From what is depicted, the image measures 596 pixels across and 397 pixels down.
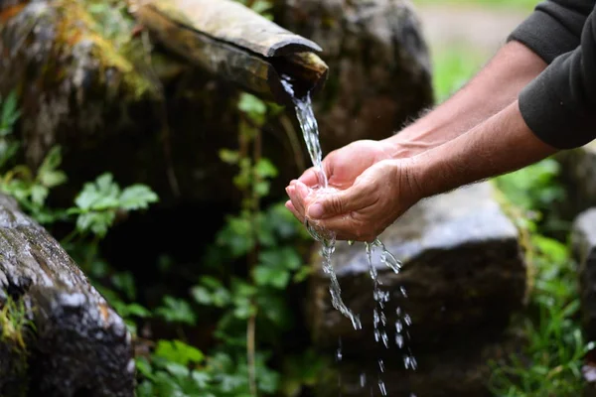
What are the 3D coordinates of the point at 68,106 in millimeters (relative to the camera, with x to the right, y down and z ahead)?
(-961, -384, 2945)

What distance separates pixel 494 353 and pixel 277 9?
1.83 meters

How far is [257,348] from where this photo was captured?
128 inches

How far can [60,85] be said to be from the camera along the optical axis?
2975 millimetres

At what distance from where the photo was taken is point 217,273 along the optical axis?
357 cm

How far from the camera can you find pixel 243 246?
3.33 meters

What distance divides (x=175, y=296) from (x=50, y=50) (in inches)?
52.0

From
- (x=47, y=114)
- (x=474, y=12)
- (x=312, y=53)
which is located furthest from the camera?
(x=474, y=12)

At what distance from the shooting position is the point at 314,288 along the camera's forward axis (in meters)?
3.01

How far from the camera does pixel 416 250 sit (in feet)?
9.41

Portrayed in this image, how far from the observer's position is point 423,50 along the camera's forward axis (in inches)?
136

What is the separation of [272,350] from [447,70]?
3.89m

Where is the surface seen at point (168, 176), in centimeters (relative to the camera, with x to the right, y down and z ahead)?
(-60, -10, 325)

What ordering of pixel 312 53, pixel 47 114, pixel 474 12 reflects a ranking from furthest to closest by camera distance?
pixel 474 12 > pixel 47 114 > pixel 312 53

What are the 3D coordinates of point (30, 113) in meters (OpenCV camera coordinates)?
(-1.17, -0.37, 3.08)

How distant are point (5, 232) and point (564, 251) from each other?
284cm

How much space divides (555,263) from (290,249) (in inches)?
53.4

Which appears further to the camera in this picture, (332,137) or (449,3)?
(449,3)

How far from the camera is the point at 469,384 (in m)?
2.91

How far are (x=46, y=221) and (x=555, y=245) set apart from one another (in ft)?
8.19

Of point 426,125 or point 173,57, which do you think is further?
point 173,57

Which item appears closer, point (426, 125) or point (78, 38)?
point (426, 125)

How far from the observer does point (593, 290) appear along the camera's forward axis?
9.47 ft
